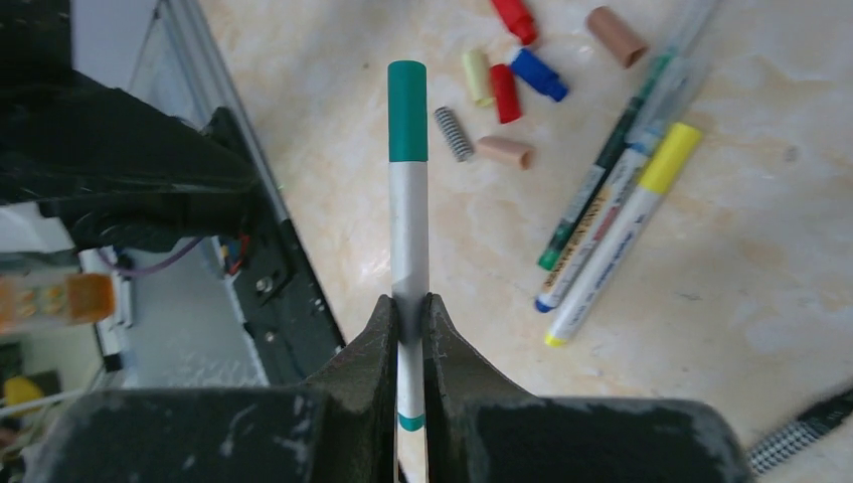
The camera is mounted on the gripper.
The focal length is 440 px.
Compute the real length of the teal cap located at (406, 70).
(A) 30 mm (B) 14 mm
(A) 30 mm
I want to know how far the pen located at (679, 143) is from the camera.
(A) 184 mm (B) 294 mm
(A) 184 mm
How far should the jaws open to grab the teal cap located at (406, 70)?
11 mm.
